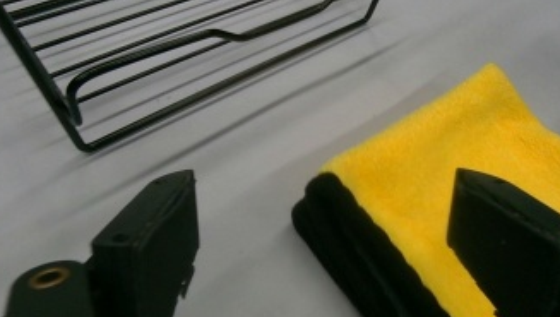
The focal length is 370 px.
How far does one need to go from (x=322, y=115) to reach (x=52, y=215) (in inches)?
5.40

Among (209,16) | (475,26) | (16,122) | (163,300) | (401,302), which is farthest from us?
(475,26)

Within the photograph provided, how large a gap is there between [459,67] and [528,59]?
0.061 m

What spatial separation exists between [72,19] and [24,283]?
20.3 centimetres

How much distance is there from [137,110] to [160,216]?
0.424 feet

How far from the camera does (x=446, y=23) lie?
0.272 m

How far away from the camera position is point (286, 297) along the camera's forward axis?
0.148 metres

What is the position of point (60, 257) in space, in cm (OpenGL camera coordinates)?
(-8.6, -3.9, -14.4)

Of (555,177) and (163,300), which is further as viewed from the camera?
(555,177)

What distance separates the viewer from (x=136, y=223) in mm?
71

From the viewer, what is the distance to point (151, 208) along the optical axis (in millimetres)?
77

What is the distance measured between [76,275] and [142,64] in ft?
0.544

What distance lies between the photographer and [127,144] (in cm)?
17.7

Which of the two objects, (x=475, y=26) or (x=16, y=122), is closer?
(x=16, y=122)

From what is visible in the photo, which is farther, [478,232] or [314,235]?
[314,235]

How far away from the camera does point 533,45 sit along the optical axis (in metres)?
0.273

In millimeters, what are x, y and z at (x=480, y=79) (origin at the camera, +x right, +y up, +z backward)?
(104, 41, -192)

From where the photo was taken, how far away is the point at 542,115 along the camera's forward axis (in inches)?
9.12

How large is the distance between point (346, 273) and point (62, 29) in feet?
0.663

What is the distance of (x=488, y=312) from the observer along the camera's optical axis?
0.135m

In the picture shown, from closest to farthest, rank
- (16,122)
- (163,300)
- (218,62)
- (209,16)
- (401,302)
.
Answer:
1. (163,300)
2. (401,302)
3. (16,122)
4. (218,62)
5. (209,16)

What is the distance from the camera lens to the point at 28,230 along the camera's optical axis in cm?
14.8

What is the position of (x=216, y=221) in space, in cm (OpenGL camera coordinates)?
(-2.8, -2.8, -16.2)
